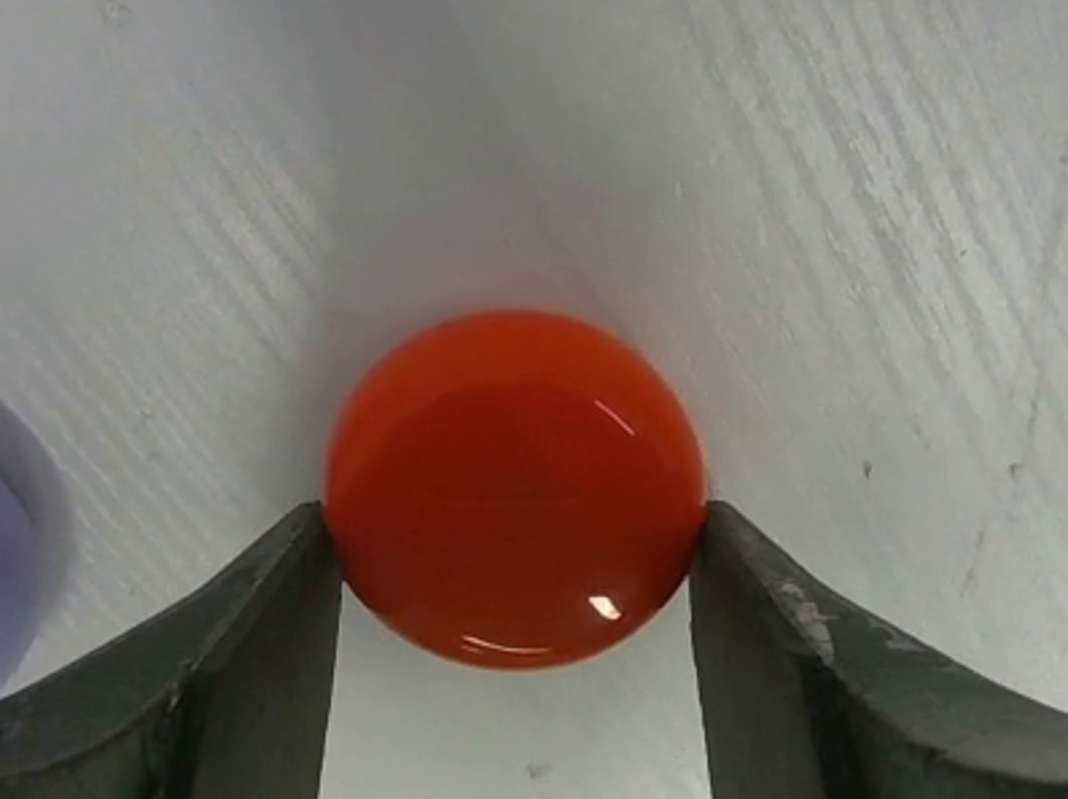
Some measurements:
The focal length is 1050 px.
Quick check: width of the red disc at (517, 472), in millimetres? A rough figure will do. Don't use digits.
forty-seven millimetres

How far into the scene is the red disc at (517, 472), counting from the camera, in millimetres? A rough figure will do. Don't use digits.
one hundred twenty-six millimetres

